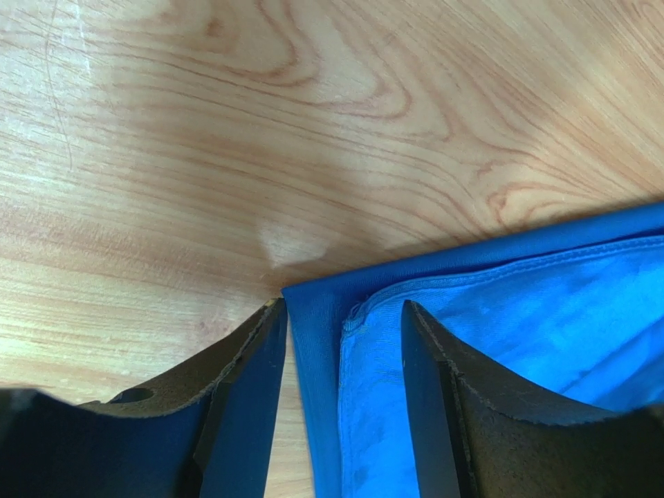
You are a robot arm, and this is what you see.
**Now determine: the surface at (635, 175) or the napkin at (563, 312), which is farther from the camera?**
My answer is the napkin at (563, 312).

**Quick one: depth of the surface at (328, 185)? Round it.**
The camera is 14cm from the surface at (328, 185).

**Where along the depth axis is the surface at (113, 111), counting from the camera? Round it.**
Maybe 11cm.

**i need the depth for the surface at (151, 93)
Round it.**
Depth: 11cm.

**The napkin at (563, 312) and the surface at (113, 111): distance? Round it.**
I'd say 20cm.

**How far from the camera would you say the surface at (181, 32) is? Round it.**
Maybe 10cm.

